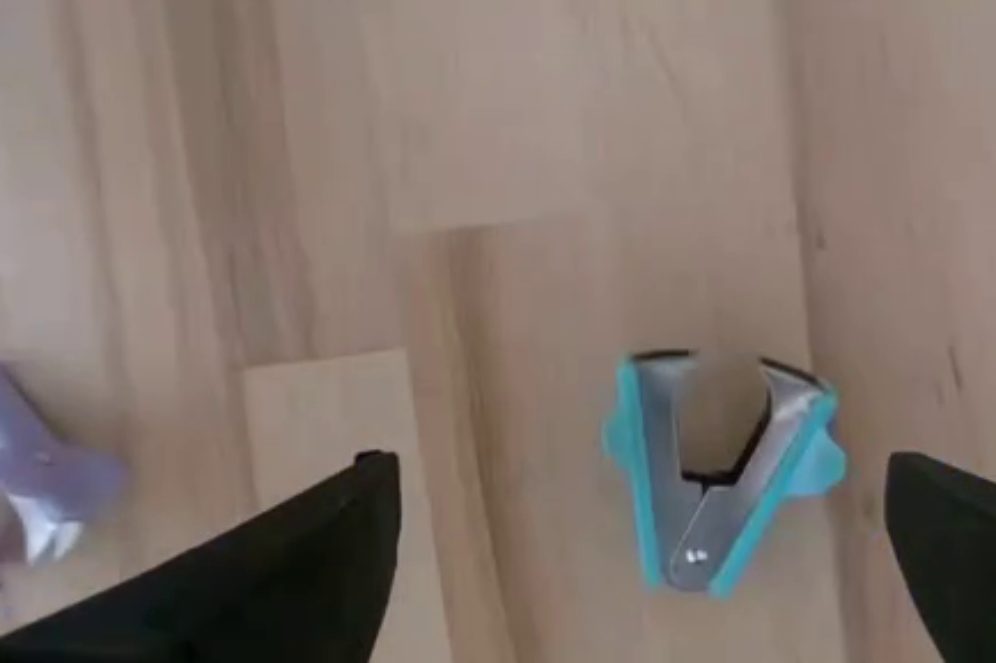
- Wrist camera view: which way, up or down, to aim the gripper at the teal staple remover near (703, 535)? Answer in JSON.
- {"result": "down"}
- How far apart are the jaw tips and the purple remover near (37, 471) in centimetres? Answer in JSON.
- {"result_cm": 14.9}
- What's the remaining forward stroke to the teal staple remover near (703, 535) in centimetres? Answer in JSON.
- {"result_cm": 4.0}
- For alignment with the teal staple remover near (703, 535), would you move the gripper left or right? Answer in JSON.
- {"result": "right"}
